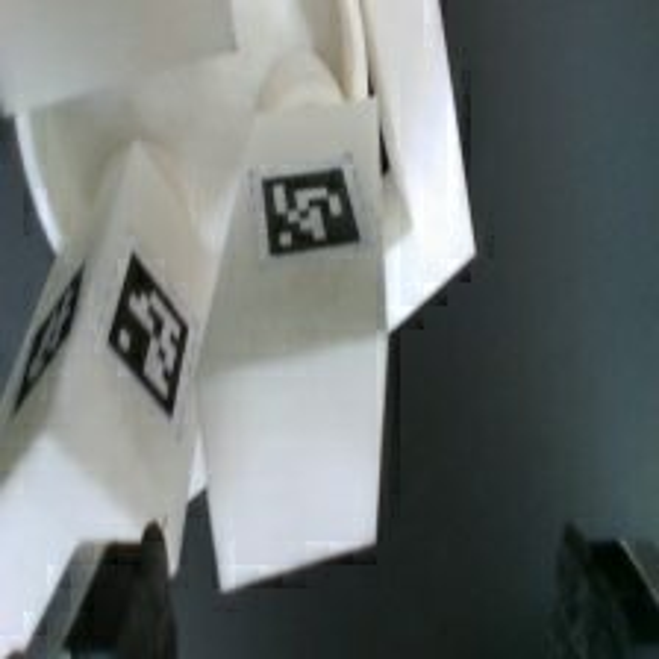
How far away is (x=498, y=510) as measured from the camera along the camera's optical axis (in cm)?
27.8

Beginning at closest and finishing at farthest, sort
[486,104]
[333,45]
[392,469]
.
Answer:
[333,45] → [486,104] → [392,469]

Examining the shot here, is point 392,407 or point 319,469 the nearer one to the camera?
point 319,469

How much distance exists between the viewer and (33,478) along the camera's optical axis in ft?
0.307

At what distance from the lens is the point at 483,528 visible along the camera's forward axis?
0.281m

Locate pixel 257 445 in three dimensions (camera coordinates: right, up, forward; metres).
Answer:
(-0.015, -0.013, 0.090)

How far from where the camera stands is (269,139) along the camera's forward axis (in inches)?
4.90

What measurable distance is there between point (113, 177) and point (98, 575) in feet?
0.278

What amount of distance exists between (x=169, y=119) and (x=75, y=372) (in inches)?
2.92

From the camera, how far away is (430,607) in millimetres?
295

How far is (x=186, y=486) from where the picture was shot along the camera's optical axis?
121 millimetres

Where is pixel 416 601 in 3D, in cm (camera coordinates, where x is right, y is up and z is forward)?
(5.1, -9.7, 29.1)

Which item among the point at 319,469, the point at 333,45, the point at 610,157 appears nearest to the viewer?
the point at 319,469

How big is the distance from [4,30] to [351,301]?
2.39 inches

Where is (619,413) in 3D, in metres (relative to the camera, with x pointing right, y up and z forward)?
(0.167, -0.029, 0.274)

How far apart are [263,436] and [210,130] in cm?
9.3

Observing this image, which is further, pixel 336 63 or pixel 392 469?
pixel 392 469

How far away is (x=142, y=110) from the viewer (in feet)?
0.508

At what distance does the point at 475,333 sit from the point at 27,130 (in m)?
0.187

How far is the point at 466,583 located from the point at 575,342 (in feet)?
0.358

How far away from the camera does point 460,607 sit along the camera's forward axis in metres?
0.302

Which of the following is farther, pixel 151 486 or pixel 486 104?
pixel 486 104

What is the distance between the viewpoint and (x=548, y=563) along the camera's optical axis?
0.307 metres
